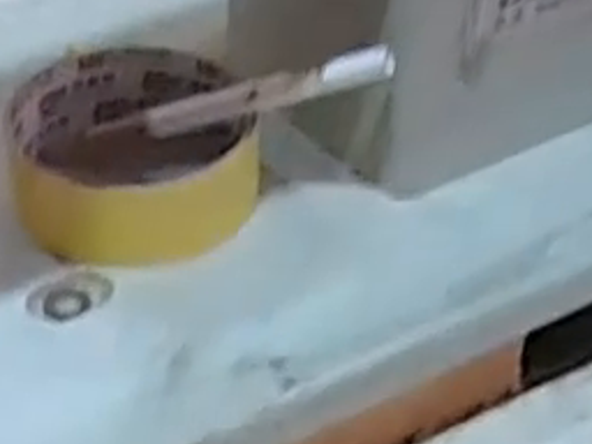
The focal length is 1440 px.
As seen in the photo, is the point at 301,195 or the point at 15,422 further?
the point at 301,195

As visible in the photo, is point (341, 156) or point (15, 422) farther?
point (341, 156)

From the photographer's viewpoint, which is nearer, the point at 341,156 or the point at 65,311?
the point at 65,311

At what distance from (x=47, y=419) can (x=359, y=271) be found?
106 mm

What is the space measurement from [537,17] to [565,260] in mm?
76

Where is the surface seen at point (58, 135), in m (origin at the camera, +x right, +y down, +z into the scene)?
(-0.080, -0.030, 0.484)

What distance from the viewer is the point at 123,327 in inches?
16.53

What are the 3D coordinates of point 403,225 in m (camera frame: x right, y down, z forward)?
(0.033, 0.001, 0.453)

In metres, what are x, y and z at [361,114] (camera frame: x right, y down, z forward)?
(0.021, -0.034, 0.464)

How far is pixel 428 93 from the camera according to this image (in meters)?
0.446

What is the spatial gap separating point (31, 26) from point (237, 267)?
16.8 centimetres

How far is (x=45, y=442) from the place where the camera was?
384mm

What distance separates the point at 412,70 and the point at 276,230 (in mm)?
65

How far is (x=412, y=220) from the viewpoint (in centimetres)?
45.5

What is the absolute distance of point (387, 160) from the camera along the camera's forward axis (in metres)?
0.461

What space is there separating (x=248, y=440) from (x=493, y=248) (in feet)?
0.330

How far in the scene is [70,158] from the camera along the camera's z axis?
1.565ft

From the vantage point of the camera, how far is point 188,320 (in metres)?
0.422

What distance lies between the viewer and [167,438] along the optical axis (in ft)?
1.270

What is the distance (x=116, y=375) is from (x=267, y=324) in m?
0.047

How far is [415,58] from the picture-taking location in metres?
0.440
